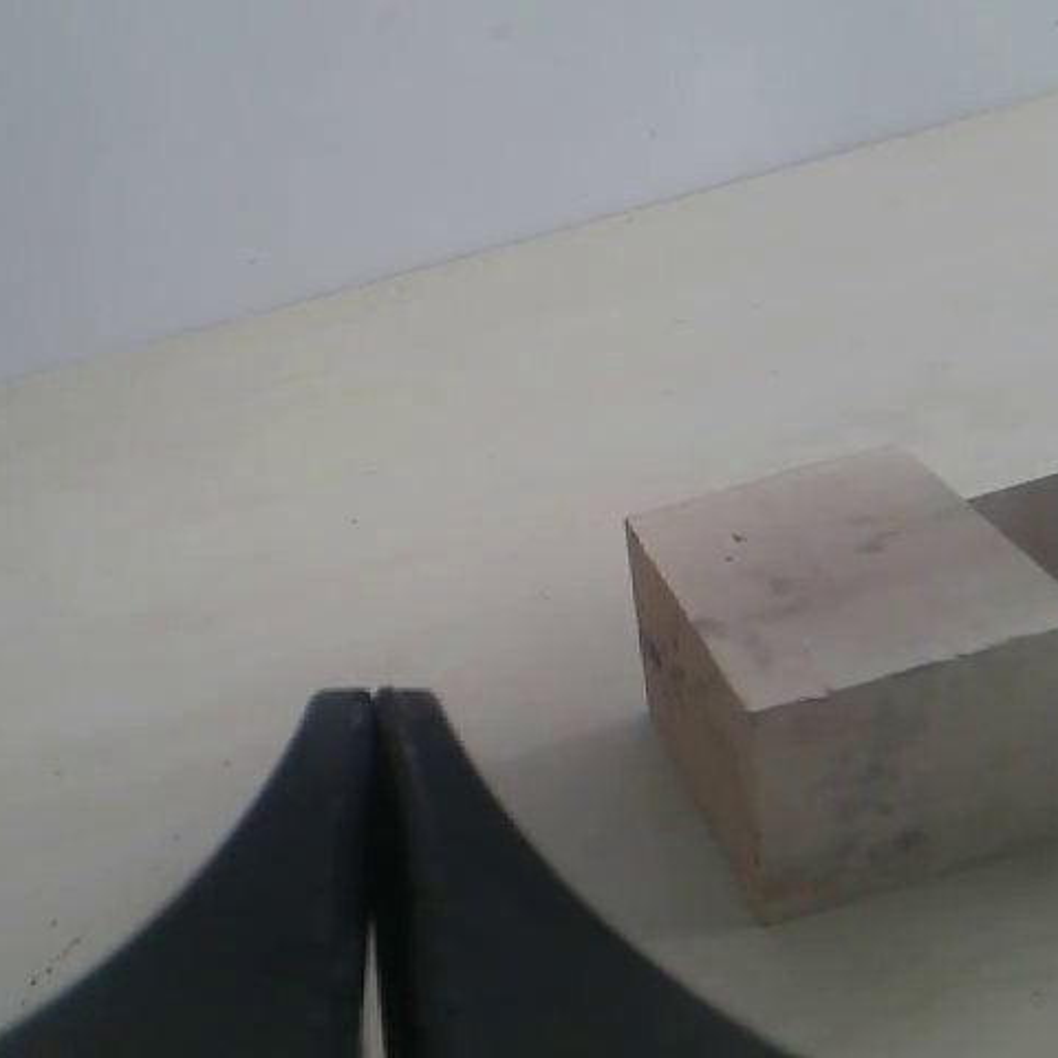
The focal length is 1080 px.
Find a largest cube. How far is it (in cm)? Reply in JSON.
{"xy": [865, 662], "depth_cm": 23.5}
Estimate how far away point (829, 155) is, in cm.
66.1
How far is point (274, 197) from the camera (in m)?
0.638
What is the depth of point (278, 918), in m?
0.074
